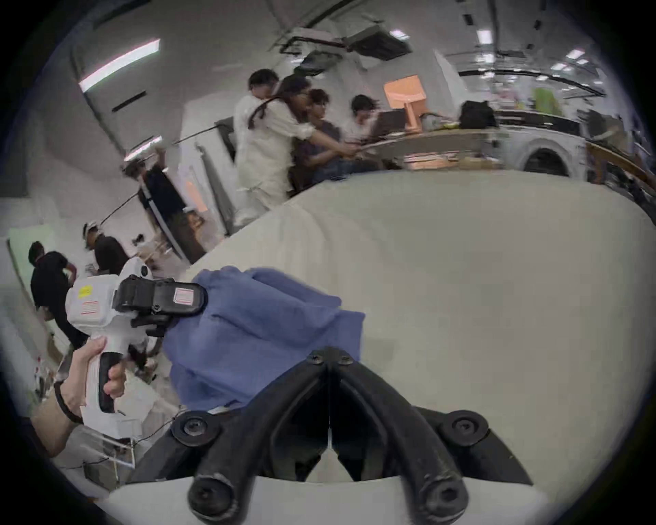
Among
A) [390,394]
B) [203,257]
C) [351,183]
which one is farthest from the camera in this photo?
[351,183]

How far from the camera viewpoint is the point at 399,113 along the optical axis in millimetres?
1027

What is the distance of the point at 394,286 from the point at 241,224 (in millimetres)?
3538

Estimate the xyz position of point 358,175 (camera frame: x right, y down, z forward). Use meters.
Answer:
(0.180, -0.512, 1.059)

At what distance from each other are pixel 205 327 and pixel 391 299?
0.755ft

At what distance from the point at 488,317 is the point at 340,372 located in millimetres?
206

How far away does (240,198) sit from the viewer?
11.970 feet

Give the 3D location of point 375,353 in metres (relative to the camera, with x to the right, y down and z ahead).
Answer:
(0.054, 0.103, 0.199)

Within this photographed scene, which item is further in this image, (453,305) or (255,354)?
(453,305)

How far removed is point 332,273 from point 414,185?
0.51m

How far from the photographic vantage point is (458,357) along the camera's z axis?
0.16 metres

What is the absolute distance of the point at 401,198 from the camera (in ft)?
1.80

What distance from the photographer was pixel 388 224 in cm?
43.0

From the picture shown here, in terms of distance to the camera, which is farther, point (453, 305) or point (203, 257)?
point (203, 257)

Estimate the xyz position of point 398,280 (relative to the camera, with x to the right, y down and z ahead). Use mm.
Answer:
(106, 27, 280)

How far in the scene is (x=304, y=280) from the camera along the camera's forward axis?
0.36 metres

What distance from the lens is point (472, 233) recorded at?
0.30 meters

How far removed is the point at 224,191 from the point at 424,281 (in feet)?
13.62

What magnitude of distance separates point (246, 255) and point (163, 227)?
148.6 cm

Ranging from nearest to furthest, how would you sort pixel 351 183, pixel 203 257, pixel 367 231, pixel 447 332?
1. pixel 447 332
2. pixel 367 231
3. pixel 203 257
4. pixel 351 183

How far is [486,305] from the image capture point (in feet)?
0.60

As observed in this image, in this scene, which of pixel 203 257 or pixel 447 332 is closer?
pixel 447 332

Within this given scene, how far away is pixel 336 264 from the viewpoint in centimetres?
37.1
